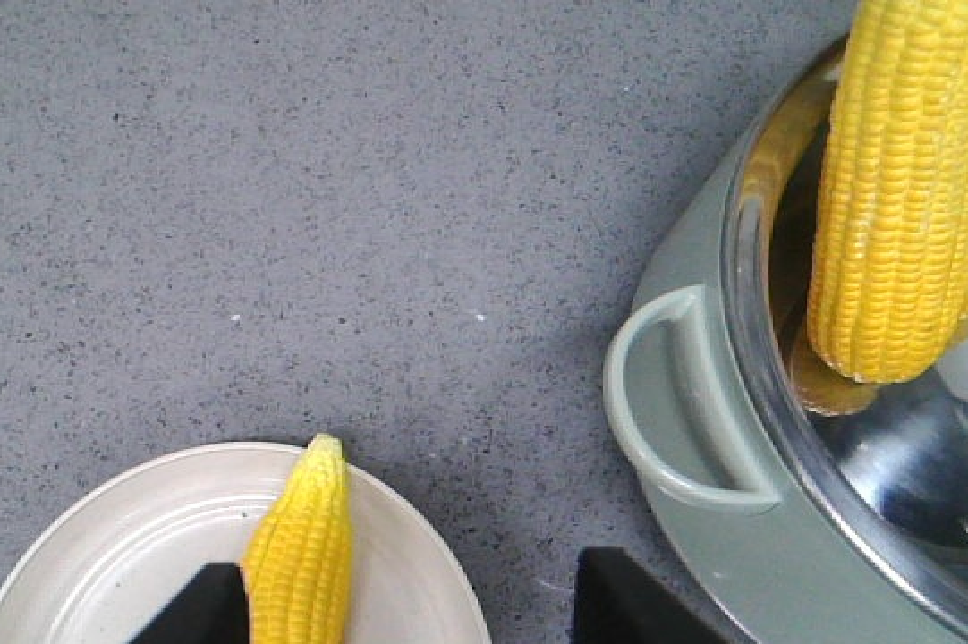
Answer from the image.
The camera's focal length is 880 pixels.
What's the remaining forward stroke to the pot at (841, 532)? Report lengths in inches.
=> Approximately 4.4 in.
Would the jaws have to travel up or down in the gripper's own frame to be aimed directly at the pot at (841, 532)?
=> For pointing at the pot at (841, 532), the required vertical shift in the gripper's frame is down.
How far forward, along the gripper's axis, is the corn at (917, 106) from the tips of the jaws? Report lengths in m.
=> 0.172 m ahead.
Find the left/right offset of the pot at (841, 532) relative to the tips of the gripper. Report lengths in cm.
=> 12.2 cm to the right or so.
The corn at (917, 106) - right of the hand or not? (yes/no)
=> Yes.
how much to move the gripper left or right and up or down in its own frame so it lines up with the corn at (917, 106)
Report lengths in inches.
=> Shift 6.0 in to the right and 2.1 in up.
